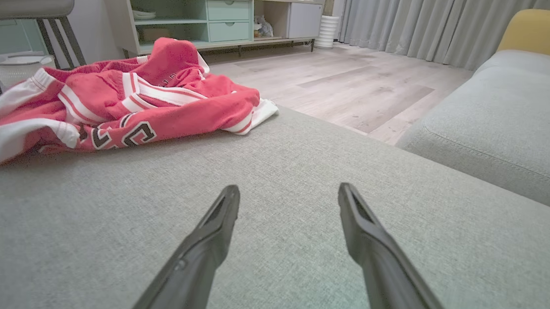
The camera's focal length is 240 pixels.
Taking depth into account, the spot at pixel 116,0 and the spot at pixel 55,79 are 1.78 m apart.
Measured in 3D, the distance from the spot at pixel 312,47 to the spot at pixel 547,70 is 2.20 m.
The spot at pixel 547,70 appears at a camera distance of 1.10 m.
The real-world distance between the spot at pixel 372,50 and the spot at pixel 478,50 is approximately 1.23 m.
